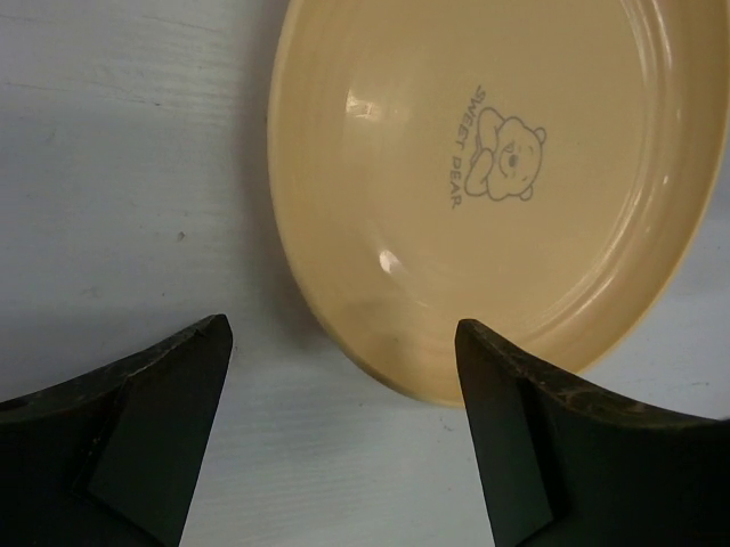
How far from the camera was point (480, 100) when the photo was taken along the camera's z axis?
166 millimetres

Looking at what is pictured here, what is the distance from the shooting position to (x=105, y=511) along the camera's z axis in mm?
79

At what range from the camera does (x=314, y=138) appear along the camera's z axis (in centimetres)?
13.9

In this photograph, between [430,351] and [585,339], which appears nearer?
[430,351]

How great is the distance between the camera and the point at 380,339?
165 mm

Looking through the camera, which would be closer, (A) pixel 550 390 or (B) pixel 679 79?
(A) pixel 550 390

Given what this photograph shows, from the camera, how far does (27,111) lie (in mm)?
118

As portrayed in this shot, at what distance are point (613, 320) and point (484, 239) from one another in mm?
80

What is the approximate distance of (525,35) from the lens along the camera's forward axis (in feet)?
0.54

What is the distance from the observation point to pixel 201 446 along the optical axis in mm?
126

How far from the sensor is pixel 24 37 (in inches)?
4.47

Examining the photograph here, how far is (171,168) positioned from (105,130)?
2.0 cm

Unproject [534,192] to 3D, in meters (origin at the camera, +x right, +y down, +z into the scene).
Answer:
(0.075, -0.036, 0.188)

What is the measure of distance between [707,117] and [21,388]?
0.28 metres

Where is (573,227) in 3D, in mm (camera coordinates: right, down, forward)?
(98, -23, 201)

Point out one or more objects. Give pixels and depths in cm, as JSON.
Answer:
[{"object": "orange-yellow plate", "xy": [479, 171], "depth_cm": 17.4}]

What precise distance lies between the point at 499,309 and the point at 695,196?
0.11 m

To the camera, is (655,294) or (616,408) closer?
(616,408)
